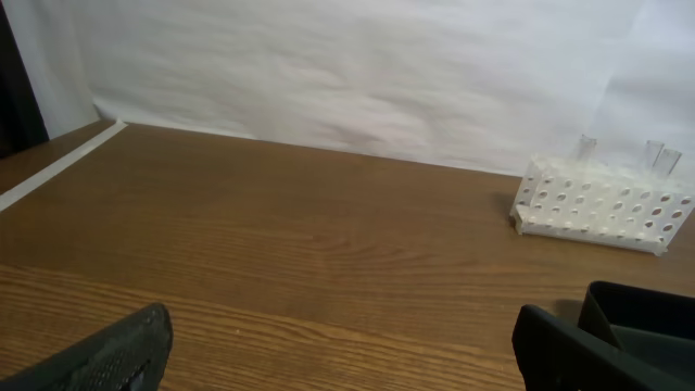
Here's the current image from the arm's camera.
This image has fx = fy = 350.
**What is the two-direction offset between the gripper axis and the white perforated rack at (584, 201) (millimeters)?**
right 276 and down 121

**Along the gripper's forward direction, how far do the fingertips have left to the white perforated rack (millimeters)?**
324

